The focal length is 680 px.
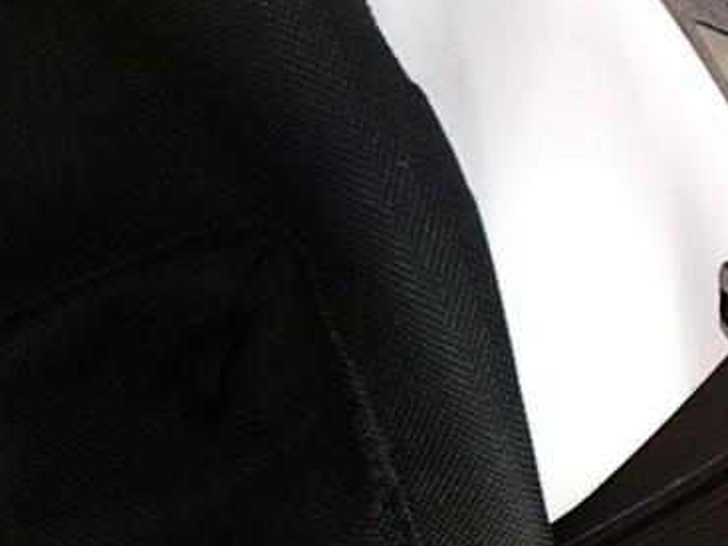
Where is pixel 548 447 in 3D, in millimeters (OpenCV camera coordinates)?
(87, 79, 300)

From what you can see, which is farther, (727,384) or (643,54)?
(643,54)

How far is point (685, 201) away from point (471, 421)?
29.4 centimetres

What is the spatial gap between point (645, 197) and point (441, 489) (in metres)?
0.268

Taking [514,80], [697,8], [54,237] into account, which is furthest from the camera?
[514,80]

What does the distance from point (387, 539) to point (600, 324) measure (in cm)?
23.5

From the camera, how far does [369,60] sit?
89mm

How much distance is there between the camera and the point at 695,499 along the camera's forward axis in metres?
0.094

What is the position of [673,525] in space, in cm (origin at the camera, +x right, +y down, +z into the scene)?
(4.9, 3.7, 9.3)

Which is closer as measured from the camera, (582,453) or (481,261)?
(481,261)

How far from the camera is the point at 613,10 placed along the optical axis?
316 mm

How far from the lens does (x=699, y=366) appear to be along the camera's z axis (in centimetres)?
34.4

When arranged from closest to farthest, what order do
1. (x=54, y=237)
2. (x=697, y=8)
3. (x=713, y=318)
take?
(x=697, y=8) < (x=54, y=237) < (x=713, y=318)

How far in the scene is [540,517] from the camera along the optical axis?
0.328 feet

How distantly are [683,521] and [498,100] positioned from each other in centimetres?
22.3

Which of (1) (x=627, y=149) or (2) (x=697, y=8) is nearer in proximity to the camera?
(2) (x=697, y=8)

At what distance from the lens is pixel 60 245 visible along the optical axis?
0.127 metres

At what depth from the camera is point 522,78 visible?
0.290 meters

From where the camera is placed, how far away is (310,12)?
0.088 m

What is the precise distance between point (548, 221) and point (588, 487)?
131 millimetres

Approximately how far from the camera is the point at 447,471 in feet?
0.322

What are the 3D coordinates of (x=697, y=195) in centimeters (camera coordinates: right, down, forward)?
(18.3, -4.4, 34.1)

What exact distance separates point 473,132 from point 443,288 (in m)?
0.195
